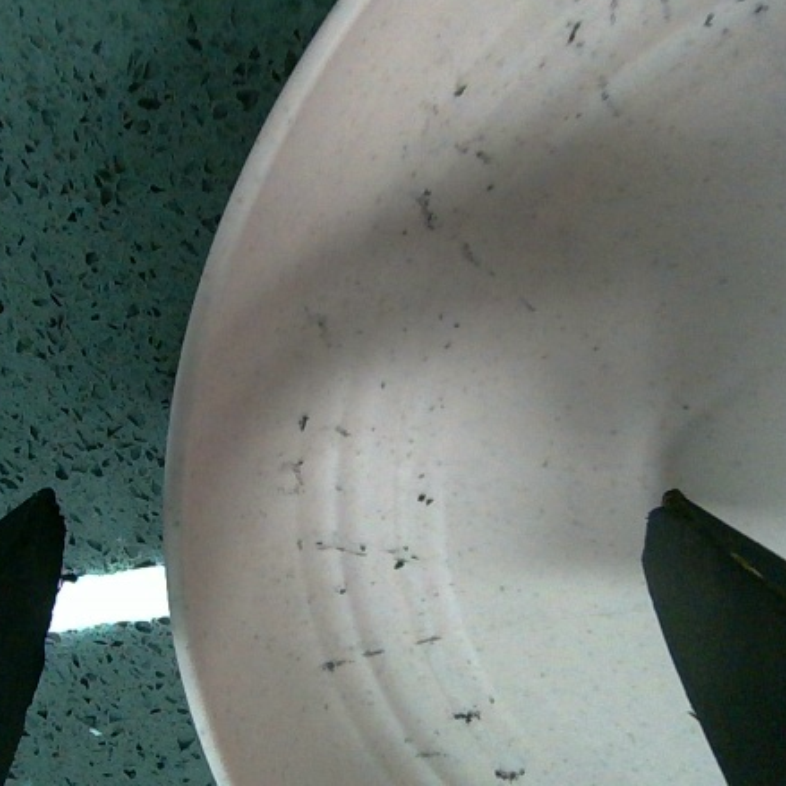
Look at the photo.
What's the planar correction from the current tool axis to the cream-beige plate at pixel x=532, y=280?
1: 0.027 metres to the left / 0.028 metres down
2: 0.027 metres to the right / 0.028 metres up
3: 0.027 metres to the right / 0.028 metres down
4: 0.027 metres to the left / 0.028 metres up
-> 2
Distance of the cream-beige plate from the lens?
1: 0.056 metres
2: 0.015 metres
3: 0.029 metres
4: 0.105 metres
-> 4
